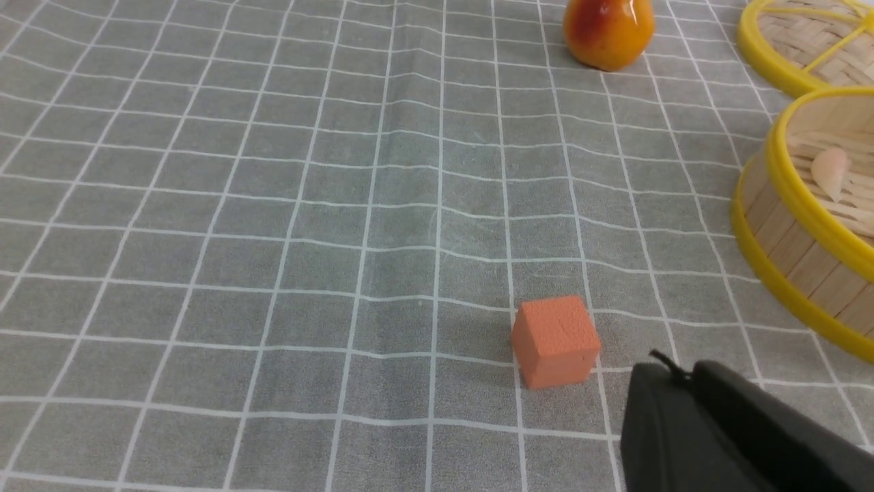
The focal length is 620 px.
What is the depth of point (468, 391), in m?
0.336
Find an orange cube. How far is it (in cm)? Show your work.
Position in the image: (554, 337)
Edges: (549, 298), (562, 385)
Span in pixels = √((562 - 549)² + (385 - 298)²) = 88 px
Real span ≈ 4.8 cm
Depth = focal length · real span / span in pixels = 620 · 4.8 / 88 = 33.8 cm
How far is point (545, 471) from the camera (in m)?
0.312
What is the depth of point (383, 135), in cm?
47.1
